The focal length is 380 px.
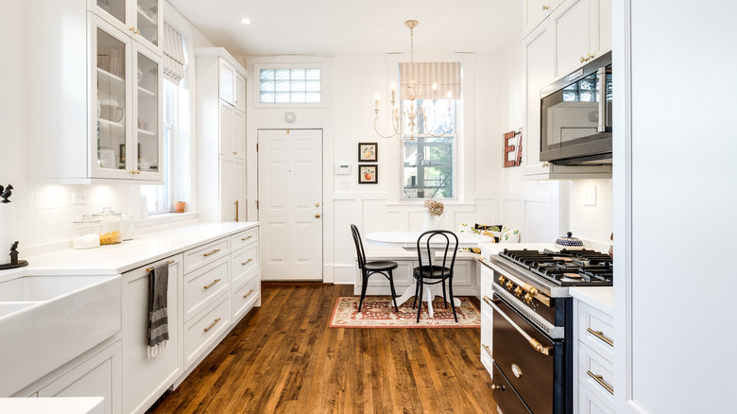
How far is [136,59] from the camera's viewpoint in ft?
8.09

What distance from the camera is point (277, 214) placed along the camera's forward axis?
17.0ft

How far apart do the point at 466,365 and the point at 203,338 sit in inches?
75.0

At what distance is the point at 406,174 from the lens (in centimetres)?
519

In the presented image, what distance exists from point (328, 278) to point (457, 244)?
220 centimetres

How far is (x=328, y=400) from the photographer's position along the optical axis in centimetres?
227

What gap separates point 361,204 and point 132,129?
10.1 feet

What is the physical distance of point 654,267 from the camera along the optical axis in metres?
0.88

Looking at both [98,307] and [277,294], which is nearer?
[98,307]

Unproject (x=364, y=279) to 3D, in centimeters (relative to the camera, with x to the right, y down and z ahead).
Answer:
(-4, 75, 392)

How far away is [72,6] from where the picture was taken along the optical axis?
6.70 feet

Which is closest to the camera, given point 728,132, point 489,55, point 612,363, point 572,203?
point 728,132

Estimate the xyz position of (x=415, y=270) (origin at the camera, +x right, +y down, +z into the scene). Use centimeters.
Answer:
(47, 65, 383)

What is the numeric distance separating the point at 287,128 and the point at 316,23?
1.47m

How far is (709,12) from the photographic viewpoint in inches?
28.1

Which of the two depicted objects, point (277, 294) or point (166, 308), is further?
point (277, 294)

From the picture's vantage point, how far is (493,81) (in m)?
5.06

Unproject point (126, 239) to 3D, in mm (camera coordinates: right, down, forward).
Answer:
(-1722, 232, 2688)

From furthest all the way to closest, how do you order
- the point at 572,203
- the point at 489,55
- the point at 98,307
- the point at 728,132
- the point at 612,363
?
1. the point at 489,55
2. the point at 572,203
3. the point at 98,307
4. the point at 612,363
5. the point at 728,132

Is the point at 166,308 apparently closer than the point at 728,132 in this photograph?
No

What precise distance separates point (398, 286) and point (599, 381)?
315 cm

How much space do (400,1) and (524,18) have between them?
4.76ft

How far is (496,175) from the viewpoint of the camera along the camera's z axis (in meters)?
5.09
